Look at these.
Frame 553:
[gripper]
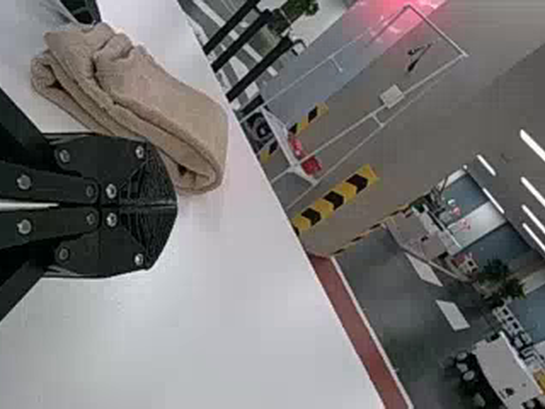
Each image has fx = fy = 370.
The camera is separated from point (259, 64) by 8 ft.
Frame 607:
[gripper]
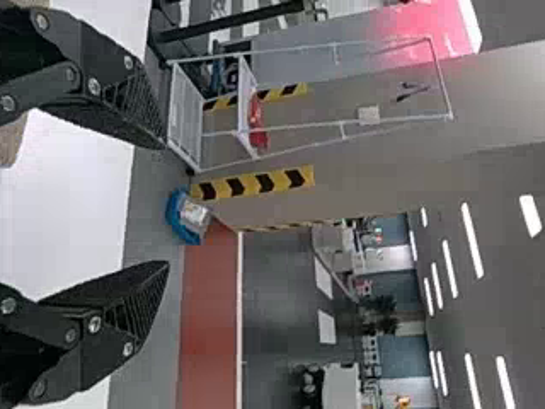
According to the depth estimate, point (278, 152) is 7 ft from the camera.
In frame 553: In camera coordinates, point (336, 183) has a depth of 8 ft.
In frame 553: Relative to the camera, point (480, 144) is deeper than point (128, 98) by 7 ft.
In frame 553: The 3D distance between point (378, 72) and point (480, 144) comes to 3 ft.
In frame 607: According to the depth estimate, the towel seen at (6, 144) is 1 ft from the camera.
